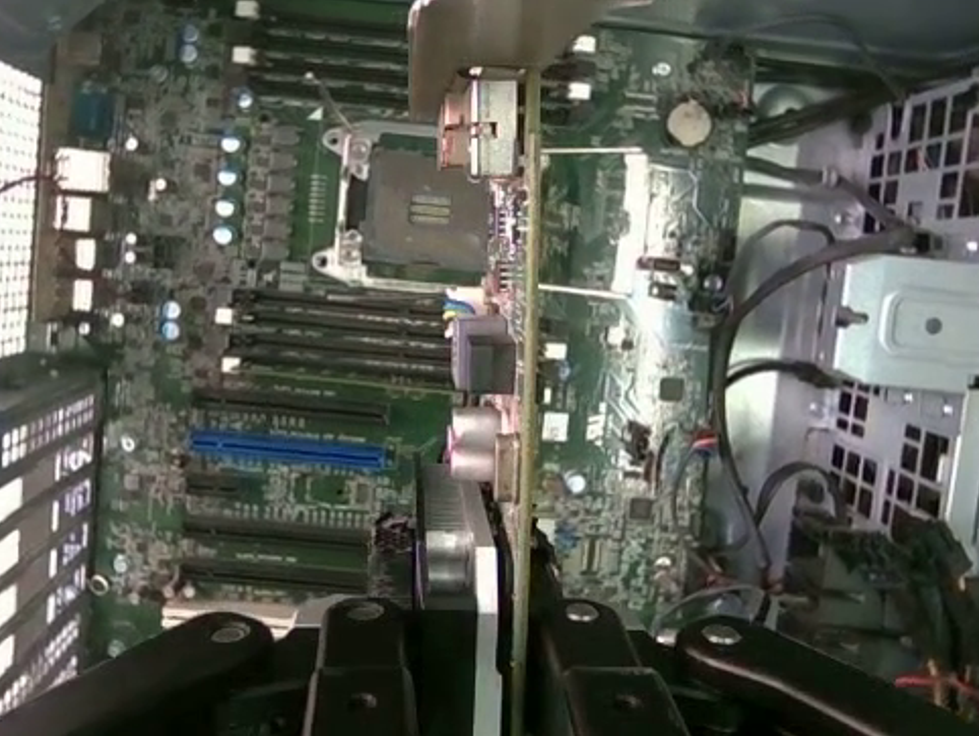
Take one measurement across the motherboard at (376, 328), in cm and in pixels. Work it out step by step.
Actual span ≈ 29.1 cm
Endpoints: (70, 315), (706, 344)
Span in the image = √((706 − 70)² + (344 − 315)²) = 637 px
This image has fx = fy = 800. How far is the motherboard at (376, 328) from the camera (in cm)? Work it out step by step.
Distance = focal length × actual span / span in the image = 800 × 29.1 / 637 = 36.5 cm
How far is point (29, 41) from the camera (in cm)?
29.7
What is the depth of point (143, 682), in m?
0.088
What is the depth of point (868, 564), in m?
0.307
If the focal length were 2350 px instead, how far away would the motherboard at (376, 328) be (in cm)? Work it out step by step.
Distance = focal length × actual span / span in the image = 2350 × 29.1 / 637 = 107.4 cm
